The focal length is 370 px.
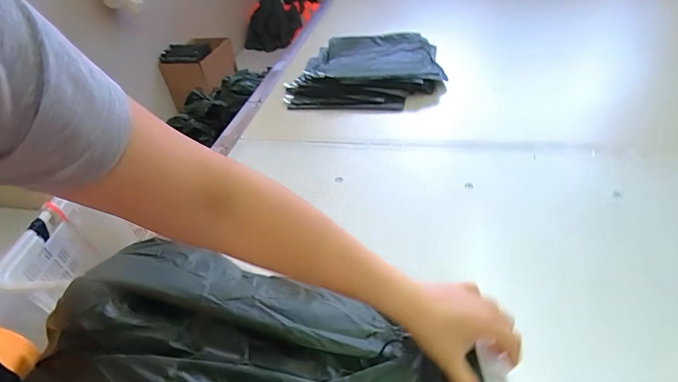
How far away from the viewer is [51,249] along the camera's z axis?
50.20 inches

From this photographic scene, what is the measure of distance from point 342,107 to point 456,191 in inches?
14.18

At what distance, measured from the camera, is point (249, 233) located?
321 millimetres

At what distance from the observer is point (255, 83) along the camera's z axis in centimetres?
156.4

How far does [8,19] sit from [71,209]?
4.839ft

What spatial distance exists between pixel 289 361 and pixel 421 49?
2.883 ft

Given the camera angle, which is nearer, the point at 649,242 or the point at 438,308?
the point at 438,308

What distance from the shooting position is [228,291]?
429mm

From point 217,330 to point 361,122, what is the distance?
21.35 inches

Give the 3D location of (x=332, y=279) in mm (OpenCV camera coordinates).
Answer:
(-6, 80, 338)

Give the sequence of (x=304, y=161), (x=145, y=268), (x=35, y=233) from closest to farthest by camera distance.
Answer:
(x=145, y=268)
(x=304, y=161)
(x=35, y=233)

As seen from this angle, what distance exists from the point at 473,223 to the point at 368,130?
282 mm

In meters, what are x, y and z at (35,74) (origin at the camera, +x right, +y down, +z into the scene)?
(-0.157, -0.060, 0.191)

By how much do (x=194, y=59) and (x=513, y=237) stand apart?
223.1 centimetres

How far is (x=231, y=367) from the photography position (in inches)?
14.40

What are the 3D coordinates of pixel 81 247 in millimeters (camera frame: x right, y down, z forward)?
(-954, 210, 1377)

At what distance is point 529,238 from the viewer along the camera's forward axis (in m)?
0.61

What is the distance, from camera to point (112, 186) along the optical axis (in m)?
0.27

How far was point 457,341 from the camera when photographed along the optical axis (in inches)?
13.56

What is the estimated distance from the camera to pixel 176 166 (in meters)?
0.29

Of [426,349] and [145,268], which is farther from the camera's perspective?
[145,268]

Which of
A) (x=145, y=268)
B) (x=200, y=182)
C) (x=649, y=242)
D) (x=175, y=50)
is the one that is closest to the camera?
(x=200, y=182)

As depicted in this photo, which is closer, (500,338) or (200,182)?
(200,182)
